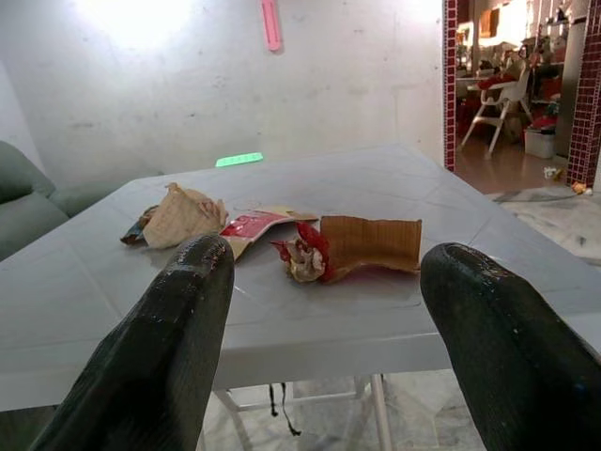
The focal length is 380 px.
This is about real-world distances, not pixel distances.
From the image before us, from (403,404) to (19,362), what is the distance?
1043mm

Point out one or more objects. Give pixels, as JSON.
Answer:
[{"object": "grey sofa", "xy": [28, 201]}]

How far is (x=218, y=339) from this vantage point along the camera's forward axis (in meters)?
0.09

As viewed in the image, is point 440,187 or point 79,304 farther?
point 440,187

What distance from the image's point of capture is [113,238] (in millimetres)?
637

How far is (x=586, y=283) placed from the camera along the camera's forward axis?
324 mm

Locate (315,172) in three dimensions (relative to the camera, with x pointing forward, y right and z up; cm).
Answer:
(84.9, 2.8, 11.2)

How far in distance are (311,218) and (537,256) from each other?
0.29 meters

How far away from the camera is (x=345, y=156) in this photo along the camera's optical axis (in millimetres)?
926

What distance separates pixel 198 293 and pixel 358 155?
877 mm

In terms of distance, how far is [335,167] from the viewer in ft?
2.81

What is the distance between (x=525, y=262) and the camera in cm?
36.9

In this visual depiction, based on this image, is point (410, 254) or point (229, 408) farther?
point (229, 408)

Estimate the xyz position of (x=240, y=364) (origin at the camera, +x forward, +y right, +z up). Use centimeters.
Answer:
(31.2, -5.0, -11.5)

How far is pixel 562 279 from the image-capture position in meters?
0.33

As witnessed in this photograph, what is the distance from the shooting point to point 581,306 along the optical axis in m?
0.30

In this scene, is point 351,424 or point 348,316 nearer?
point 348,316

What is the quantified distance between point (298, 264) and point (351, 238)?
0.07m
